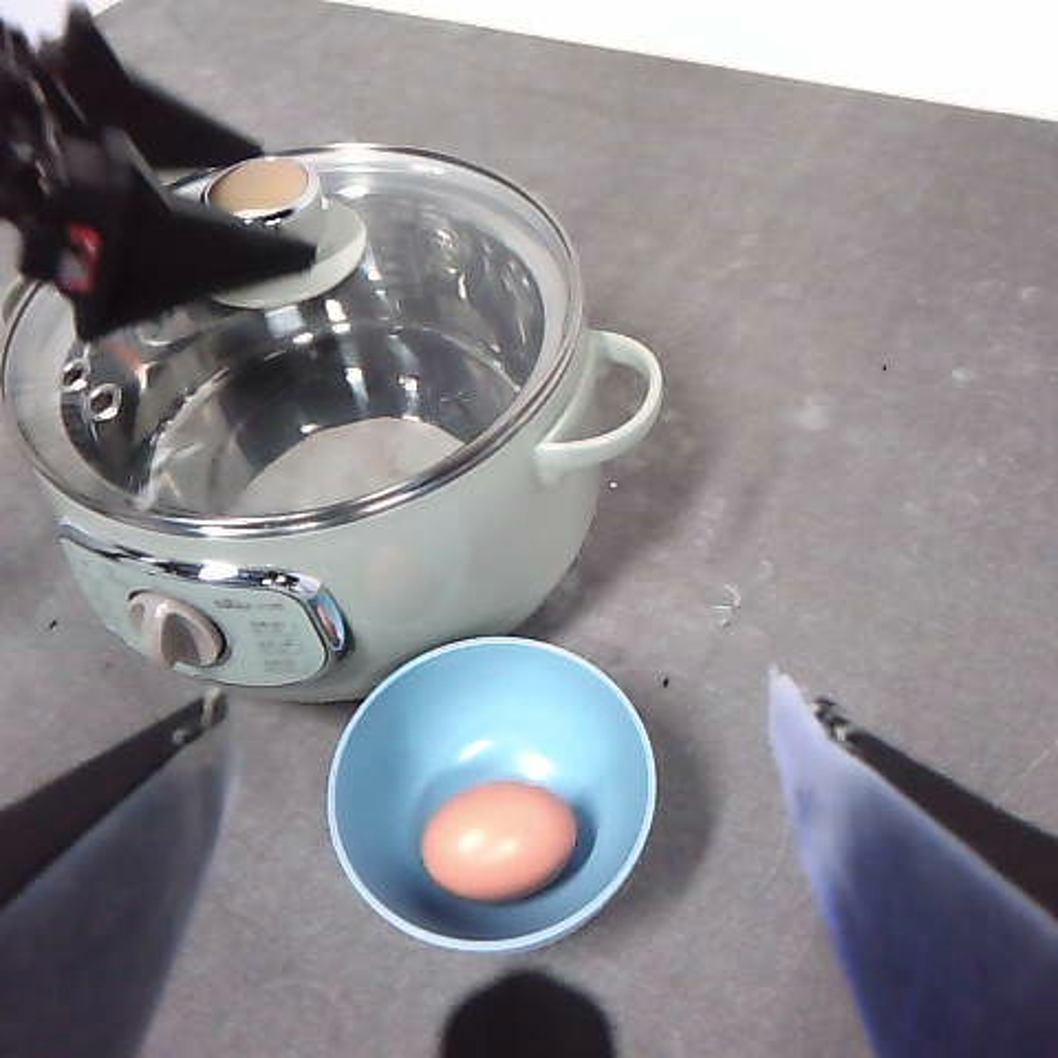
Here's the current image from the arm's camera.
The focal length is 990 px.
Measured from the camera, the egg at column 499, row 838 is 36.7 centimeters away.
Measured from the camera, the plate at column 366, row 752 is 38.9 centimeters away.
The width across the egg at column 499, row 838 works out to 5.8 centimeters.
